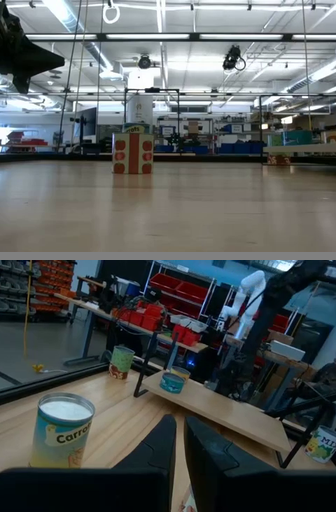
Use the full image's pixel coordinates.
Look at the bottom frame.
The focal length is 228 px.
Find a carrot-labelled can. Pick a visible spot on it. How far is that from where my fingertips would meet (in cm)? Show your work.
Where the fingertips would meet: at (183, 427), depth ≈ 11.0 cm
Carrot-labelled can: at (64, 432), depth ≈ 26.1 cm
Forward = object depth − fingertip depth = 26.1 − 11.0 = 15.1 cm
Right of the fingertips ≈ -12.4 cm
Down from the fingertips ≈ 3.1 cm
Distance = √(forward² + right² + down²) = √(15.1² + (-12.4)² + 3.1²) = 19.8 cm
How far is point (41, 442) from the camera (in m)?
0.27
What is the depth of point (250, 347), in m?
0.70
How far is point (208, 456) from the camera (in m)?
0.07
